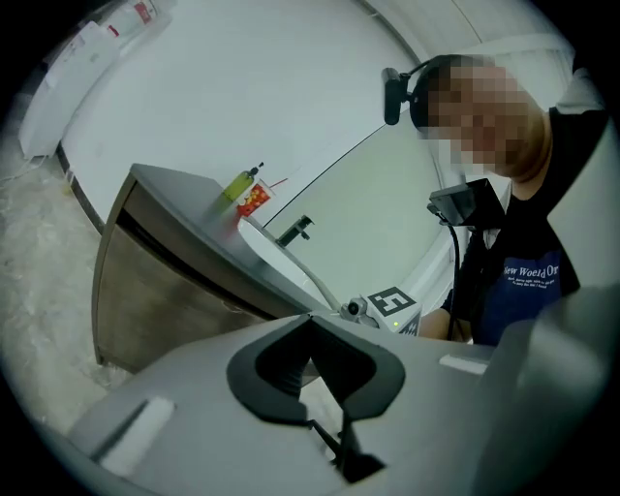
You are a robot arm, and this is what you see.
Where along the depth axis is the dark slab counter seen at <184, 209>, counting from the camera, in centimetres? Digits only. 16.9
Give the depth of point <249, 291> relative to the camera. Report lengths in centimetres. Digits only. 23.0
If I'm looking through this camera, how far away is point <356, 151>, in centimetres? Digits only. 91.2
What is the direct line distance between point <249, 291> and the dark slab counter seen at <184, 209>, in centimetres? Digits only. 16.2
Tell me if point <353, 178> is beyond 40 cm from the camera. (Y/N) Y
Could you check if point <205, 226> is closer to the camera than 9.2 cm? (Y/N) N
